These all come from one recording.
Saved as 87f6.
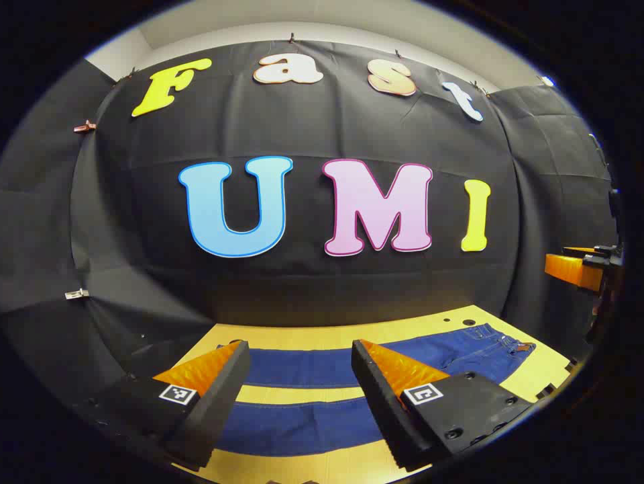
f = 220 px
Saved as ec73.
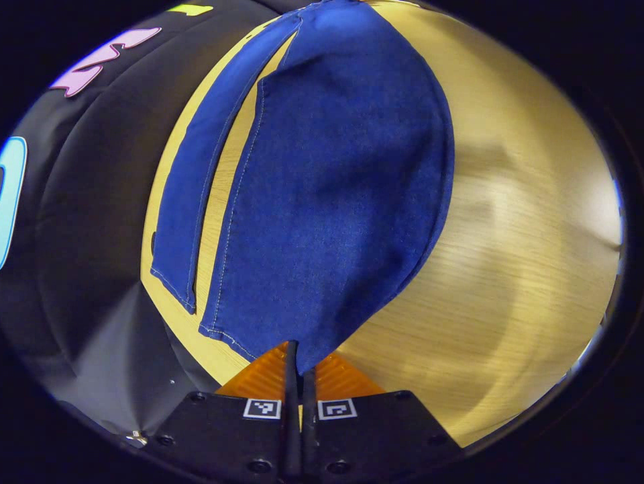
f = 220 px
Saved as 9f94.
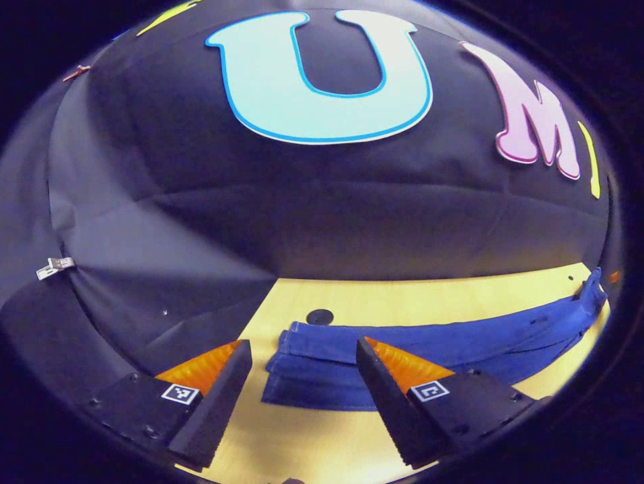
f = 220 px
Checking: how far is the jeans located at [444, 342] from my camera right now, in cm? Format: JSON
{"value_cm": 29.8}
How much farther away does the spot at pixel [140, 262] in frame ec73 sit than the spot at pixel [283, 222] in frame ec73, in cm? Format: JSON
{"value_cm": 24.1}
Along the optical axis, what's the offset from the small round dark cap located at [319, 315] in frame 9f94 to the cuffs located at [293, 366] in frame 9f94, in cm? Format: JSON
{"value_cm": -13.2}
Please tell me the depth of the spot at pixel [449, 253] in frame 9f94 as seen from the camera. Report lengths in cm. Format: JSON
{"value_cm": 39.9}
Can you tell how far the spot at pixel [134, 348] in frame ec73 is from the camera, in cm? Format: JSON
{"value_cm": 29.4}
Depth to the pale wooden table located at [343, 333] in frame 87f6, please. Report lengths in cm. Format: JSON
{"value_cm": 67.5}
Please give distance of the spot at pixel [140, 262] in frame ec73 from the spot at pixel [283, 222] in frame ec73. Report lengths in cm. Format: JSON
{"value_cm": 48.9}
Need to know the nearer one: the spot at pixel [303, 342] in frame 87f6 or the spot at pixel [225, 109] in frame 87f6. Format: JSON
{"value": "spot at pixel [225, 109] in frame 87f6"}
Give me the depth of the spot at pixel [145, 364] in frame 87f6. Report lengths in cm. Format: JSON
{"value_cm": 43.1}
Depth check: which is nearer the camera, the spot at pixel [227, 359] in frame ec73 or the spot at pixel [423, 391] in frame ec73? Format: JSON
{"value": "spot at pixel [423, 391] in frame ec73"}
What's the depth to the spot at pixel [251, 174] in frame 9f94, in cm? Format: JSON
{"value_cm": 32.0}
